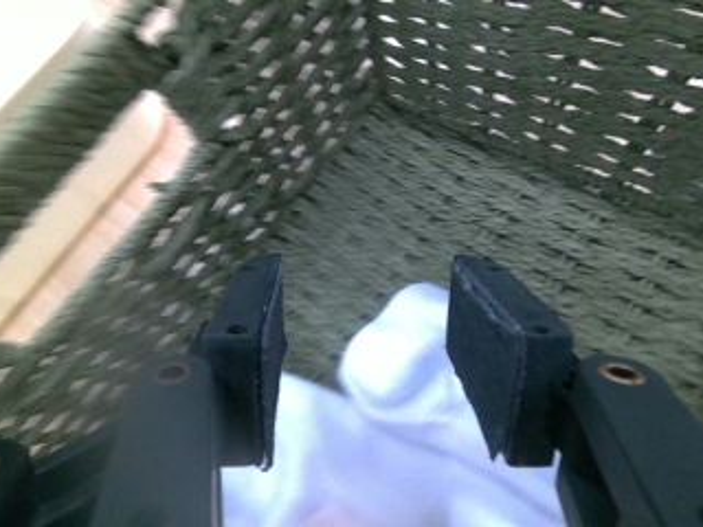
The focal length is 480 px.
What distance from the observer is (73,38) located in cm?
18.2

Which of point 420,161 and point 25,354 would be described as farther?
point 420,161

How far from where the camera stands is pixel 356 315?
0.185 m

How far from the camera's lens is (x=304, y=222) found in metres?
0.206

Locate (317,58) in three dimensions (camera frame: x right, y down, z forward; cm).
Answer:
(-1.2, -7.4, 17.1)

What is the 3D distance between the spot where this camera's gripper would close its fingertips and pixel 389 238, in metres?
0.085

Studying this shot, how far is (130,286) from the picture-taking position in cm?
15.2

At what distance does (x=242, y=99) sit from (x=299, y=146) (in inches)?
1.73

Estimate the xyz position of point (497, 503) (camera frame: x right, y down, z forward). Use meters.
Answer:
(0.042, 0.070, 0.141)

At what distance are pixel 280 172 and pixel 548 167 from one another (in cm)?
10.6

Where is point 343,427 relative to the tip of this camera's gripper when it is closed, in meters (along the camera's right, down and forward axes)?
(-0.005, 0.047, 0.042)

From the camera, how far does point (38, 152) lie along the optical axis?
106 millimetres

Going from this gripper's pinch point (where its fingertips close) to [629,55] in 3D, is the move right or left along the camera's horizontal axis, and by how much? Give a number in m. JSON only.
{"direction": "right", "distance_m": 0.076}

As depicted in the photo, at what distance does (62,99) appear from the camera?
0.105 metres

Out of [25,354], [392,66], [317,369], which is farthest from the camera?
[392,66]

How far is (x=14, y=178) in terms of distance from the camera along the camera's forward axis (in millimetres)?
104

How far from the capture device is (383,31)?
187 mm

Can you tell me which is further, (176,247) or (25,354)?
(176,247)

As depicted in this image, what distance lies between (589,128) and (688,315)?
70 millimetres

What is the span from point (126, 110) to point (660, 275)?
0.579ft

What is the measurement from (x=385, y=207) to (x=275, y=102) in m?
0.064

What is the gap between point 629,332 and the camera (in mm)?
164

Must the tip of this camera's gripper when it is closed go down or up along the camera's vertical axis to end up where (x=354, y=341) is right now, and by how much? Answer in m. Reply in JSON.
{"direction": "down", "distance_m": 0.019}

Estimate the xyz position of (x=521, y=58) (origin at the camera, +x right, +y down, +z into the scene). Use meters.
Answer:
(0.056, -0.068, 0.161)

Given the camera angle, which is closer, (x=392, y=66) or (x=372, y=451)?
(x=372, y=451)

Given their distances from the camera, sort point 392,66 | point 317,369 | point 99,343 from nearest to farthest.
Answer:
point 99,343
point 317,369
point 392,66

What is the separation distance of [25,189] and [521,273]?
0.518 ft
